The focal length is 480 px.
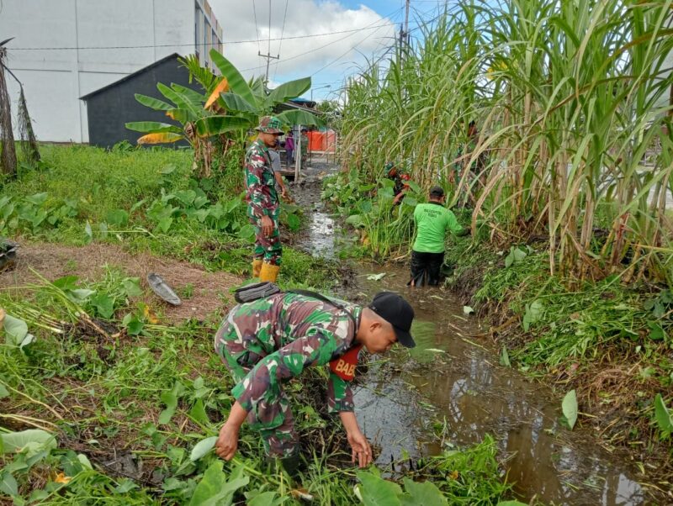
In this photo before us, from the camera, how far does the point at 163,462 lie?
2133mm

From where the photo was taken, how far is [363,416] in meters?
2.96

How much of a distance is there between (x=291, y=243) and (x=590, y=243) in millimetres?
4268

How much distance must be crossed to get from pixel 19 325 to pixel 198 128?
4967 millimetres

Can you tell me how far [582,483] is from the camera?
2.44m

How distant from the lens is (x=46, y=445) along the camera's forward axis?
1.97 m

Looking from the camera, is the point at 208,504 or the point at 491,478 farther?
the point at 491,478

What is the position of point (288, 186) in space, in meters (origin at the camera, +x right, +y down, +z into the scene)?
(-1.41, -1.98, 14.24)

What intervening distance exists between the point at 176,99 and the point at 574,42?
6.36 meters

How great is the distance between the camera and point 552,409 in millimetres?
3104

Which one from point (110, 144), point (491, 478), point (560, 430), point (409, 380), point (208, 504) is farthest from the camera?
point (110, 144)

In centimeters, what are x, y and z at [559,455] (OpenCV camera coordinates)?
(123, 112, 265)

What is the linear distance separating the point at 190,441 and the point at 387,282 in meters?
3.78

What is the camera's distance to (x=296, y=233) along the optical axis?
7820 millimetres

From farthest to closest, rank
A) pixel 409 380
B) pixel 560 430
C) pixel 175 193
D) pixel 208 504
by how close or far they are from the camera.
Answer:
pixel 175 193, pixel 409 380, pixel 560 430, pixel 208 504

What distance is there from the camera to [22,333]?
8.89 feet

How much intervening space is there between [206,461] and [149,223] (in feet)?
16.2

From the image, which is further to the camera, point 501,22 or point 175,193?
point 175,193

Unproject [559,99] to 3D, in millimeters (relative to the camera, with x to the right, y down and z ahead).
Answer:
(1612, -1112, 3479)

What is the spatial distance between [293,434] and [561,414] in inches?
72.2

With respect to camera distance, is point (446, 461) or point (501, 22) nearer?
point (446, 461)

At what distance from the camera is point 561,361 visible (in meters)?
3.37

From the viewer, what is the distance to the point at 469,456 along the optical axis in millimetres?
2396
